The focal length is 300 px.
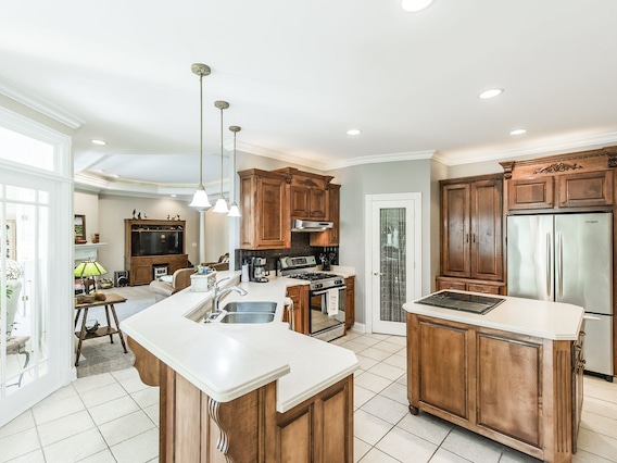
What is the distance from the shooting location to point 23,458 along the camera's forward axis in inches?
78.3

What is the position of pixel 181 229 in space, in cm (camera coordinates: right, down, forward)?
(-411, -6, 965)

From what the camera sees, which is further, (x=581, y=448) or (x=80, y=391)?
(x=80, y=391)

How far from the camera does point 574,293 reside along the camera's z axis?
352 cm

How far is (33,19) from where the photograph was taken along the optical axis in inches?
61.6

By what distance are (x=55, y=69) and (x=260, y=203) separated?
2.25 meters

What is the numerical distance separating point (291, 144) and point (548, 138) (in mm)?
3190

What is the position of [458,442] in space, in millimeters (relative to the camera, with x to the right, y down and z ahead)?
(1105, 1560, 2303)

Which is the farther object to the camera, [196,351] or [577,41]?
[577,41]

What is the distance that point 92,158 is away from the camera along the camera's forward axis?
4995mm

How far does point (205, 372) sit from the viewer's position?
1.02 meters

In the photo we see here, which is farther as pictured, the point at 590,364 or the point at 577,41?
the point at 590,364

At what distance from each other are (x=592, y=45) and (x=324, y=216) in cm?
330

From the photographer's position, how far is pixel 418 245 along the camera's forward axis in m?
4.48

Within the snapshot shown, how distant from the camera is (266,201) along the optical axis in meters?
3.90

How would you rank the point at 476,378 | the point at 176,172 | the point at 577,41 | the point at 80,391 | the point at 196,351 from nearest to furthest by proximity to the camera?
1. the point at 196,351
2. the point at 577,41
3. the point at 476,378
4. the point at 80,391
5. the point at 176,172

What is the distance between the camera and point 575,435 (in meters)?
2.16

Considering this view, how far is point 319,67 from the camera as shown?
6.98 ft

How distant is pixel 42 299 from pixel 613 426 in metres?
5.02

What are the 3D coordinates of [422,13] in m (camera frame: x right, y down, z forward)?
(0.59, -1.14, 1.62)

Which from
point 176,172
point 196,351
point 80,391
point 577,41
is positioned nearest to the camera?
point 196,351

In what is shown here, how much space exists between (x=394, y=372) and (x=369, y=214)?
2244 mm

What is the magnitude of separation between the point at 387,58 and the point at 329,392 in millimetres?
2030
